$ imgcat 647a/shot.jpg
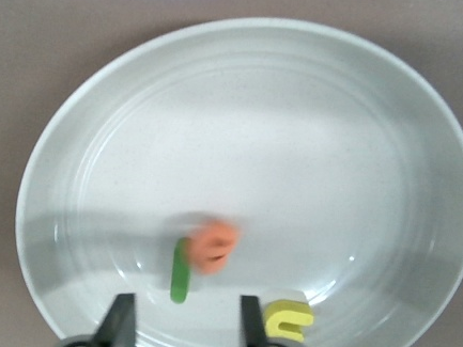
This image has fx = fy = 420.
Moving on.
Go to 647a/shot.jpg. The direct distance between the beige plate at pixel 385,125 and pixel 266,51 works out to 0.06 meters.
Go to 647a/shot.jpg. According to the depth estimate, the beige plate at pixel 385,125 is 0.18 meters from the camera.
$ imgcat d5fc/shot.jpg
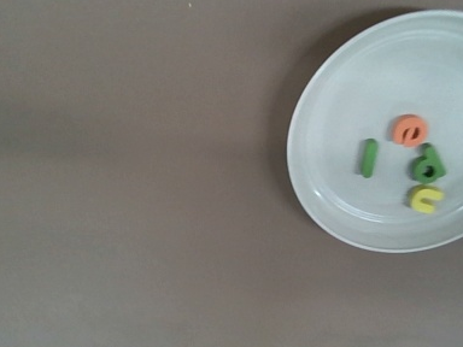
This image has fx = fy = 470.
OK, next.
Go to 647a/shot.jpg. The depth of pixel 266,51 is 0.16 meters.
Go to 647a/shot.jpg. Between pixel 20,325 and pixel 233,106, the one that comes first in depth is pixel 233,106.
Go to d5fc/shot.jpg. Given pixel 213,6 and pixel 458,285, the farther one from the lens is pixel 458,285.
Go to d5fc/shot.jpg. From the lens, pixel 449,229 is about 0.38 meters away.
